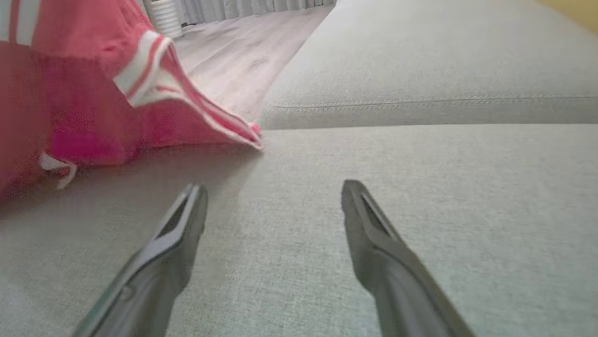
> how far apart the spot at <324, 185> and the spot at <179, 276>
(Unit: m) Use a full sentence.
Measured point to point, the spot at <324, 185> and the spot at <179, 276> are 0.177 m apart.
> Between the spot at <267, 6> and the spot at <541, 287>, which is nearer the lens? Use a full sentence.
Comparing the spot at <541, 287> with the spot at <267, 6>, the nearer to the camera is the spot at <541, 287>.
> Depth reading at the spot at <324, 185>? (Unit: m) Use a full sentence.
The spot at <324, 185> has a depth from the camera of 0.250 m.
